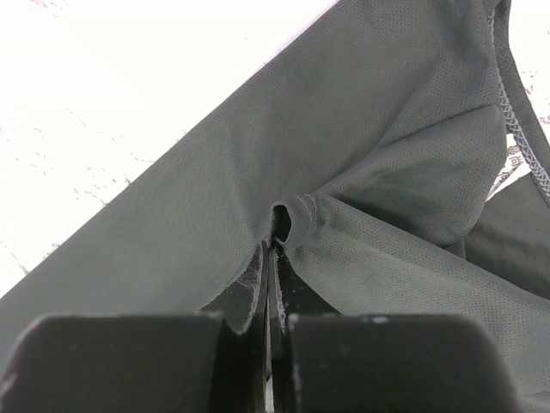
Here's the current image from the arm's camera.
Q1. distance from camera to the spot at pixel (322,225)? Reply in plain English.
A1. Along the camera's viewing axis, the spot at pixel (322,225) is 168 millimeters out.

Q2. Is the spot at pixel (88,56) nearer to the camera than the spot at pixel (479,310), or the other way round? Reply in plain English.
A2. The nearer to the camera, of the spot at pixel (479,310) and the spot at pixel (88,56), is the spot at pixel (479,310).

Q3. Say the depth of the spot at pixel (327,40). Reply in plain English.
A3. Looking through the camera, the spot at pixel (327,40) is about 158 millimeters away.

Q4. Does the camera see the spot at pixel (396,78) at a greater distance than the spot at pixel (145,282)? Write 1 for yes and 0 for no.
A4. 0

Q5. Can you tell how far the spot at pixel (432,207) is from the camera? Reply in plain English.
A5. The distance from the camera to the spot at pixel (432,207) is 159 millimeters.

